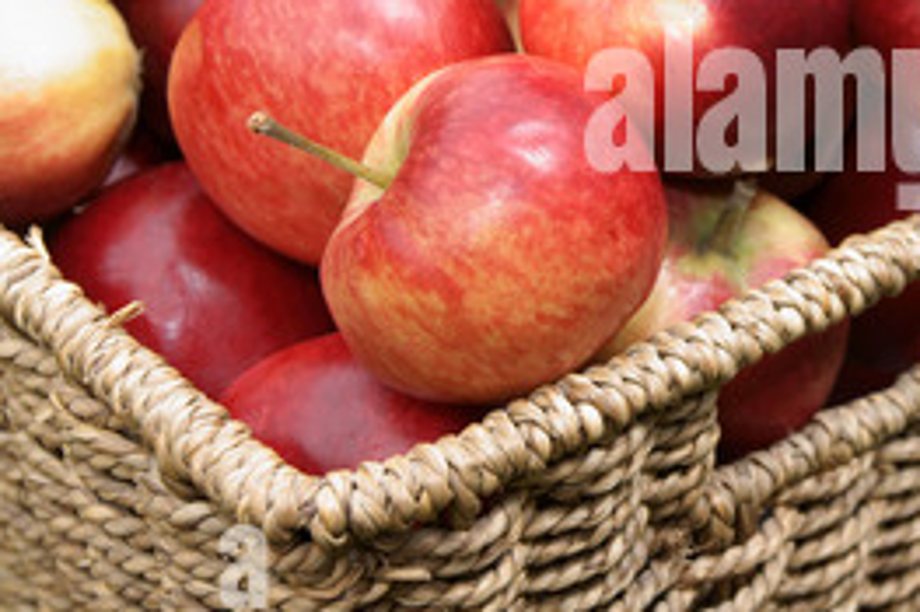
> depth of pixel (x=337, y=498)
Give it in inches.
19.8 inches.
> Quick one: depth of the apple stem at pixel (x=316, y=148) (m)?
0.541 metres.
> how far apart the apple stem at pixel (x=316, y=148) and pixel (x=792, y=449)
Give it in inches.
4.5 inches.
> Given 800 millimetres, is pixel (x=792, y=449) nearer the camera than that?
Yes.
